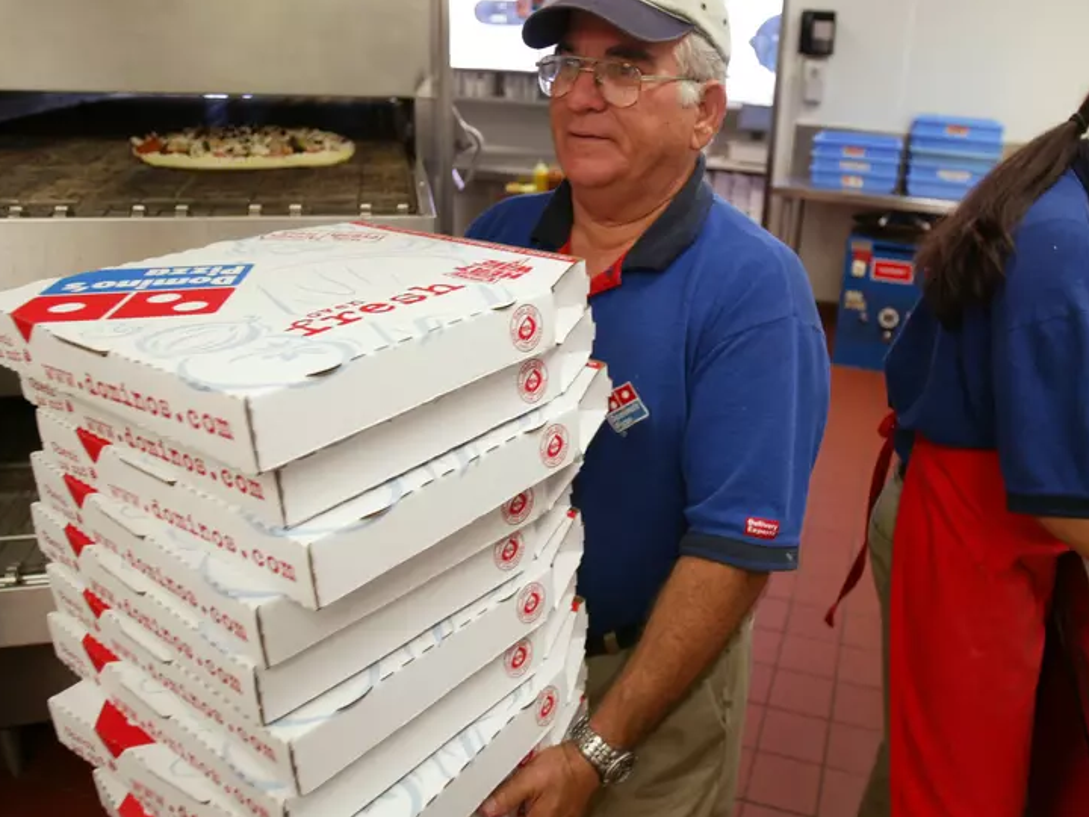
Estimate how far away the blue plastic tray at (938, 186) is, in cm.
477.0
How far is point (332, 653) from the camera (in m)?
0.669
